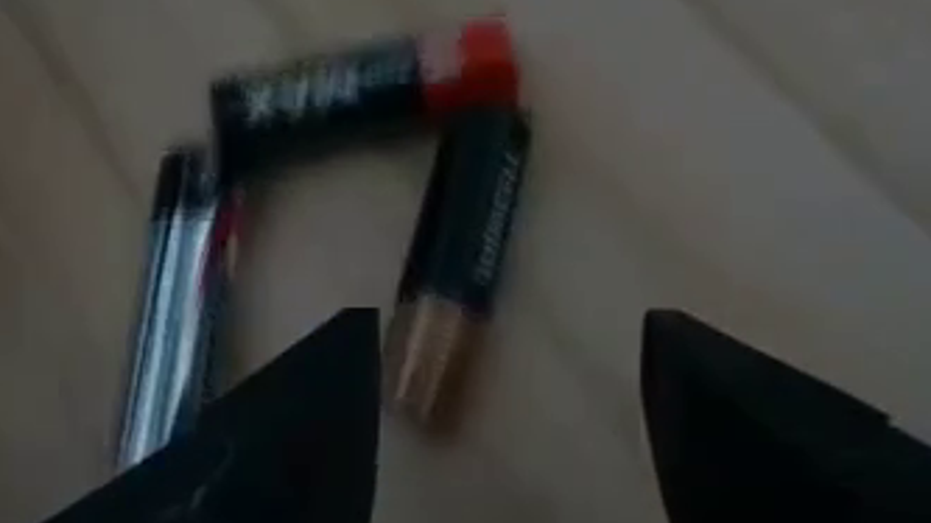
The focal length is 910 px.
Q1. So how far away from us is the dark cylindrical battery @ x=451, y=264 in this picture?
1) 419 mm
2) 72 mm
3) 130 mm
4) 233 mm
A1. 3) 130 mm

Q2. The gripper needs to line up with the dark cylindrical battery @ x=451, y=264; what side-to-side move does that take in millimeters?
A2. 7 mm left.

